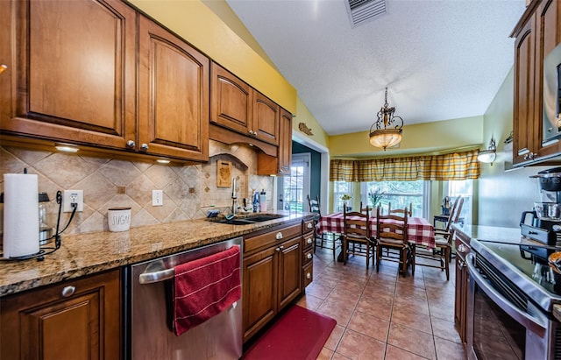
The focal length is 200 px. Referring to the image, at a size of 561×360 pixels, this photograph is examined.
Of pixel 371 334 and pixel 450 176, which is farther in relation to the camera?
pixel 450 176

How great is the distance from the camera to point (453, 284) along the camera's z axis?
103 inches

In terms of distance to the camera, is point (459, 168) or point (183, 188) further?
point (459, 168)

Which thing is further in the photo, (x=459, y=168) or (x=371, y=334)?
(x=459, y=168)

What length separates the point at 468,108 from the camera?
320 cm

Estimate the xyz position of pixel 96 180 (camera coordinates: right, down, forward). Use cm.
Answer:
(-112, 1, 124)

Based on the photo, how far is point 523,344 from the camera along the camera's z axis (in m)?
0.77

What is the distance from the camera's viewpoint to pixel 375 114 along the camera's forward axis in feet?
11.9

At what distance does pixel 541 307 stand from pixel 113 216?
197 cm

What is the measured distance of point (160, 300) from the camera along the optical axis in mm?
939

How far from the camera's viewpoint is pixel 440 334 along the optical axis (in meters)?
1.71

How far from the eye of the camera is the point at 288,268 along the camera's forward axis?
1.91m

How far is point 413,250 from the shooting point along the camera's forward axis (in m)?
2.91

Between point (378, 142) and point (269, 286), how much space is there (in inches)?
91.0

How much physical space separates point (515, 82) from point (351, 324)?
2.23m

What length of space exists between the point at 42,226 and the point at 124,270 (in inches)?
24.1

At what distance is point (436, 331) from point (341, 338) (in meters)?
0.85

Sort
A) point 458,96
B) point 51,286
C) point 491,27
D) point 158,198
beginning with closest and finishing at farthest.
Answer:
point 51,286 → point 158,198 → point 491,27 → point 458,96

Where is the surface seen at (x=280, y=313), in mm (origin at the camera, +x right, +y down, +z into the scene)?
(4, 1263, 1927)

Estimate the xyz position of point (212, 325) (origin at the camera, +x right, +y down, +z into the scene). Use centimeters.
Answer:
(-39, 84, 118)

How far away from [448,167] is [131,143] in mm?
4873

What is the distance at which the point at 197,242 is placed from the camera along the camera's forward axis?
42.4 inches

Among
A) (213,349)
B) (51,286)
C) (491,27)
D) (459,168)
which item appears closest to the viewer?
(51,286)
